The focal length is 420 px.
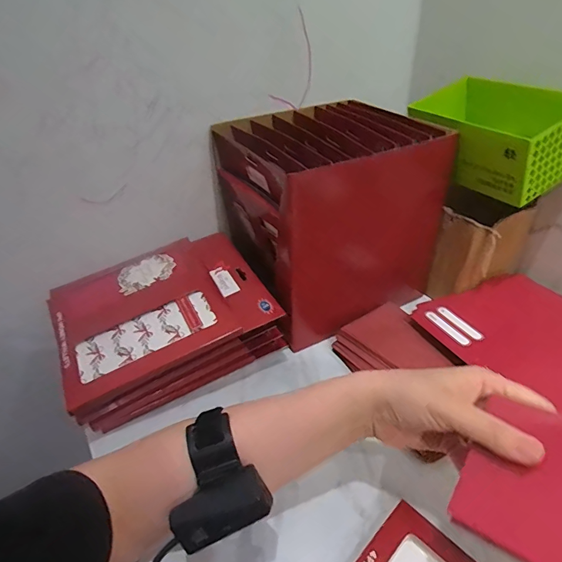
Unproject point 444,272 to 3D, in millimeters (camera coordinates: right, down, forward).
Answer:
(230, -12, 594)

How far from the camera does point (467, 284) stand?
56.0cm

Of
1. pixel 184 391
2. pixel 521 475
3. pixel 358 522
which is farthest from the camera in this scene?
pixel 184 391

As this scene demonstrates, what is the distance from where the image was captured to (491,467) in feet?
0.920

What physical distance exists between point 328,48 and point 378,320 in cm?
45.5

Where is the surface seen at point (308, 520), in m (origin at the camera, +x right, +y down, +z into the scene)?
(0.025, 0.214, 0.378)

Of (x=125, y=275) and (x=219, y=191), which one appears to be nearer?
(x=125, y=275)

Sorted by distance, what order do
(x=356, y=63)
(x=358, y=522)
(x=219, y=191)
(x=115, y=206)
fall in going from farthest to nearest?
1. (x=356, y=63)
2. (x=219, y=191)
3. (x=115, y=206)
4. (x=358, y=522)

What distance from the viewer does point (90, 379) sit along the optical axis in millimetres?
418

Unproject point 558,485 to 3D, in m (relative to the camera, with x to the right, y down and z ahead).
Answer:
(0.174, 0.128, 0.264)

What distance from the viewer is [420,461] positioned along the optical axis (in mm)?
411

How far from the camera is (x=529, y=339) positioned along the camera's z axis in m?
0.485

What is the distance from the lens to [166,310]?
1.545 ft

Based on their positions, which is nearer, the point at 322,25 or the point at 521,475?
the point at 521,475

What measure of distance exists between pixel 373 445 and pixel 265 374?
0.514 ft

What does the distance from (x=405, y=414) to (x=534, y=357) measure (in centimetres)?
24.7

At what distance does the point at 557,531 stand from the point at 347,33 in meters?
0.709

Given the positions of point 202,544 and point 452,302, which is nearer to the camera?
point 202,544

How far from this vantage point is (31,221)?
47.9cm

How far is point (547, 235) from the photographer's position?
571 mm

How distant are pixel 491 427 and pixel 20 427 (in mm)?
638

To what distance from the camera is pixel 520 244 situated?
0.603 meters

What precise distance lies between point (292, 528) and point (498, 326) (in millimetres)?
331
